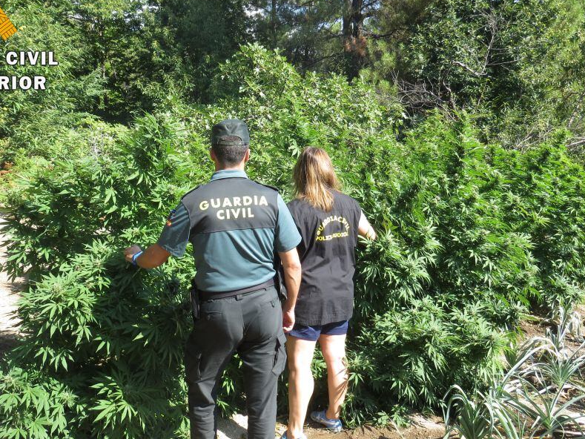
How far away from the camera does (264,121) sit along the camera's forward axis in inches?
232

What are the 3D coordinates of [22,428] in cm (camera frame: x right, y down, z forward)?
(-136, 105, 262)

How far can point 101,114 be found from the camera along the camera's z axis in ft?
65.9

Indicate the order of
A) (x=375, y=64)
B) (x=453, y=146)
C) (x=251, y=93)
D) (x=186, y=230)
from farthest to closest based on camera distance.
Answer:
(x=375, y=64)
(x=251, y=93)
(x=453, y=146)
(x=186, y=230)

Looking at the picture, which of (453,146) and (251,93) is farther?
(251,93)

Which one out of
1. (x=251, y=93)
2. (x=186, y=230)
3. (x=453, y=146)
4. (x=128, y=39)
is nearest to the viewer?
(x=186, y=230)

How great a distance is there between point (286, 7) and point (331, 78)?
11.3 m

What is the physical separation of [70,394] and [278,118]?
3.07m

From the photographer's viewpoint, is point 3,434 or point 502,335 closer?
point 3,434

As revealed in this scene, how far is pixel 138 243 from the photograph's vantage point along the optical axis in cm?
295

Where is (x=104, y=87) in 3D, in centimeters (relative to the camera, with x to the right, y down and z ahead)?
(-713, -501, 1950)

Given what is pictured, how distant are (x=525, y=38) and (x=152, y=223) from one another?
12.4 m

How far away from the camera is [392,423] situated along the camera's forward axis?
3415 mm

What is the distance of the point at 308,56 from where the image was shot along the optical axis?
16541 mm

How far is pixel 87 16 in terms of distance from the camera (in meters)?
19.3

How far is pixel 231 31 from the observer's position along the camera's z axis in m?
18.6

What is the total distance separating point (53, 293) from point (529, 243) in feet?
11.5

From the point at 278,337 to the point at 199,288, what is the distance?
491 mm

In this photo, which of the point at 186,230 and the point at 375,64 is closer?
the point at 186,230

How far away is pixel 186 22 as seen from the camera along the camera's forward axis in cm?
1819

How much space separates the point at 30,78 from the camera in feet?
39.4

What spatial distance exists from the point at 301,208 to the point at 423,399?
1634 millimetres

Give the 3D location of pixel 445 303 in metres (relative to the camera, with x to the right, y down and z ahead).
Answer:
(1.08, 0.59, 3.71)
